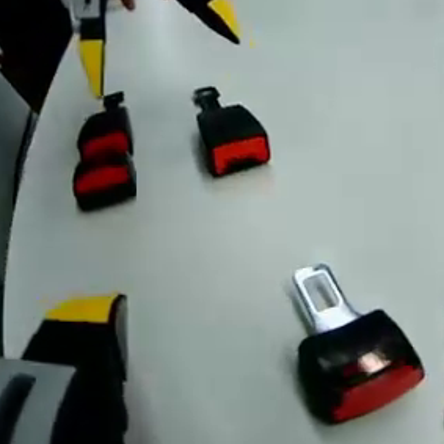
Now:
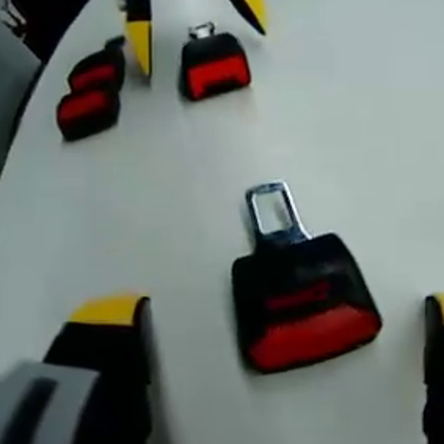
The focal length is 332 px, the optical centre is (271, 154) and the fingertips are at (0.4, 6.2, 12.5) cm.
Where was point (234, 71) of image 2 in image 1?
[256, 150]
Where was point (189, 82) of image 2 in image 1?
[213, 159]
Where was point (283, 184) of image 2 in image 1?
[326, 266]
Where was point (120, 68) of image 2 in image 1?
[128, 133]
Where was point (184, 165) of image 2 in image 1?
[219, 244]
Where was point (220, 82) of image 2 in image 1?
[242, 159]
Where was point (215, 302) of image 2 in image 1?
[278, 372]
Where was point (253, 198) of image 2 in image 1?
[300, 280]
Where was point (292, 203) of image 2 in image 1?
[337, 282]
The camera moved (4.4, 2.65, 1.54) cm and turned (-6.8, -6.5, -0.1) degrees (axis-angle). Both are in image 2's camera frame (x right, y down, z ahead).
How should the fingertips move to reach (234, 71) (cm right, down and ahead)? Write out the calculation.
Same point in image 1: (256, 150)
Lens distortion: small
With the camera's turn undone = (256, 150) rotated by (6.8, 6.5, 0.1) degrees = (294, 110)
Parallax in x = 294 - 234 = 60 px
Pixels from centre = 294 - 271 = 23 px
Depth = (focal length · move right - pixels from centre · move ahead) / parallax = (332 · 4.4 - 23 · 1.54) / 60 = (1460.8 - 35.42) / 60 = 1425.38 / 60 = 23.8 cm
Right of the camera ≈ -2.7 cm
Down from the camera ≈ -6.1 cm
From the fingertips = (right, down, depth) - fingertips = (-2.7, -6.1, 23.8) - (0.4, 6.2, 12.5) = (-3.1, -12.3, 11.3) cm
Is that point where the fingertips would close? no
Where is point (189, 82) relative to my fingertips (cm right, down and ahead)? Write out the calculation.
Same point in image 1: (213, 159)
Lens distortion: small
With the camera's turn undone = (213, 159) rotated by (6.8, 6.5, 0.1) degrees = (251, 120)
Parallax in x = 251 - 189 = 62 px
Pixels from centre = 251 - 271 = -20 px
Depth = (focal length · move right - pixels from centre · move ahead) / parallax = (332 · 4.4 - (-20) · 1.54) / 62 = (1460.8 - (-30.8)) / 62 = 1491.6 / 62 = 24.1 cm
Right of the camera ≈ -6.2 cm
Down from the camera ≈ -5.4 cm
From the fingertips = (right, down, depth) - fingertips = (-6.2, -5.4, 24.1) - (0.4, 6.2, 12.5) = (-6.6, -11.6, 11.6) cm
Is that point where the fingertips would close? no
